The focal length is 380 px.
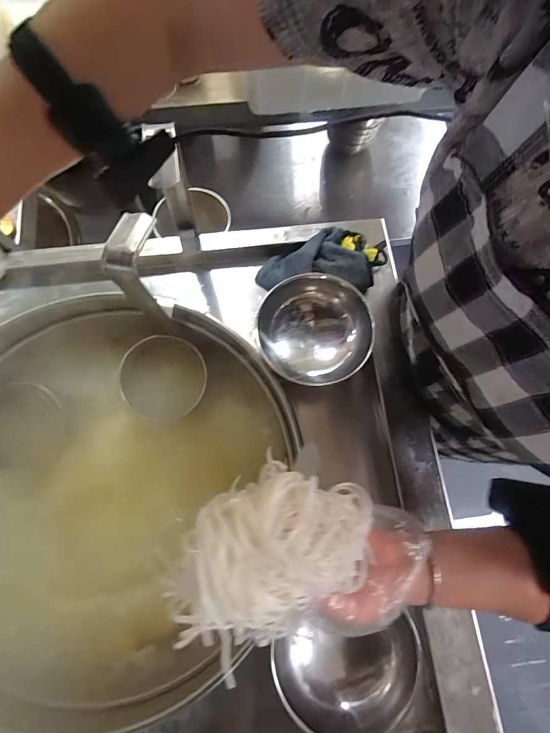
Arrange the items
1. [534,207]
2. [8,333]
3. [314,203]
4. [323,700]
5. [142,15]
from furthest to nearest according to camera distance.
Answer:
[314,203]
[8,333]
[323,700]
[142,15]
[534,207]

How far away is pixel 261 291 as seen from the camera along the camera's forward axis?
0.590 metres

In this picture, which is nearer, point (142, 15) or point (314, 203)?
point (142, 15)

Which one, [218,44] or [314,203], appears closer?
[218,44]

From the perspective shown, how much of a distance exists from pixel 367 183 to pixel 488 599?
1.381m

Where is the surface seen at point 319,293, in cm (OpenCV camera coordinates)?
(6.2, -10.3, 53.8)

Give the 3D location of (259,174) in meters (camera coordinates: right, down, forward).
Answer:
(-0.055, -0.699, 1.393)

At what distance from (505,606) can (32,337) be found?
62.1 cm

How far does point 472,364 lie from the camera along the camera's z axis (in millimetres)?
272

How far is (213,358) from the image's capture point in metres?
0.592

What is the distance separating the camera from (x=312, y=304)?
1.761 ft

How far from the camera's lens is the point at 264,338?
0.500 meters

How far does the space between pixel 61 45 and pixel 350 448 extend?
519 millimetres

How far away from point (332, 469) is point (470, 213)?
0.406m

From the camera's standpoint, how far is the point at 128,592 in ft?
1.761

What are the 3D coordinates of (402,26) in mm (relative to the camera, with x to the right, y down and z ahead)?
(64, -171, 192)

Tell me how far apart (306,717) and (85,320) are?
1.848ft

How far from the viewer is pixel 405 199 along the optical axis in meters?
1.381

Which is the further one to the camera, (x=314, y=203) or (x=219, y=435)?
(x=314, y=203)

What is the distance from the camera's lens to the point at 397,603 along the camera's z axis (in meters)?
0.289

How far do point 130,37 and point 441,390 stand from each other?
1.426ft

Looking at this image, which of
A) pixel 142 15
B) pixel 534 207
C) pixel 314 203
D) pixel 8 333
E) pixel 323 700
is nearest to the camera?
pixel 534 207

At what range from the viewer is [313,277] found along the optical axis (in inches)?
20.97
